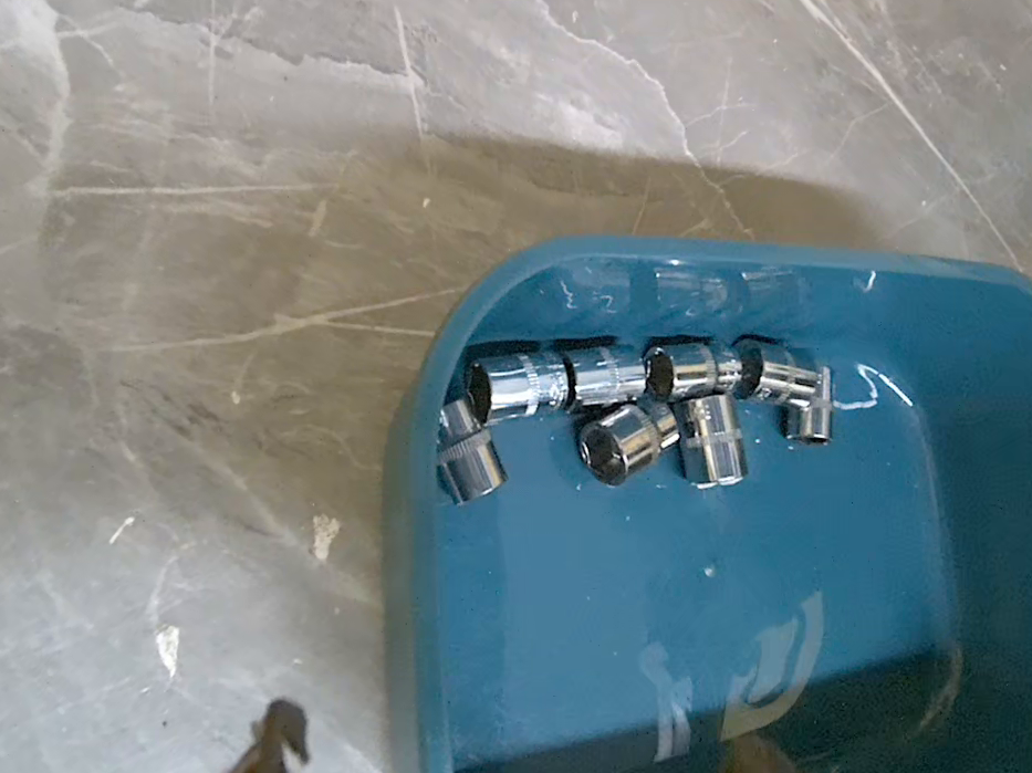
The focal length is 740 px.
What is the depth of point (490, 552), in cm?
21.2
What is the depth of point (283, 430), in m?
0.20
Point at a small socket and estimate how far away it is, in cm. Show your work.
Pixel: (624, 436)
Edge pixels: (585, 463), (671, 413)
Size in the image = sqrt((671 - 585)^2 + (463 - 413)^2) = 99 px
True size ≈ 3.0 cm
Distance = focal length * true size / size in the image = 740 * 3.0 / 99 = 22.4 cm
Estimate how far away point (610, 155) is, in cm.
25.8
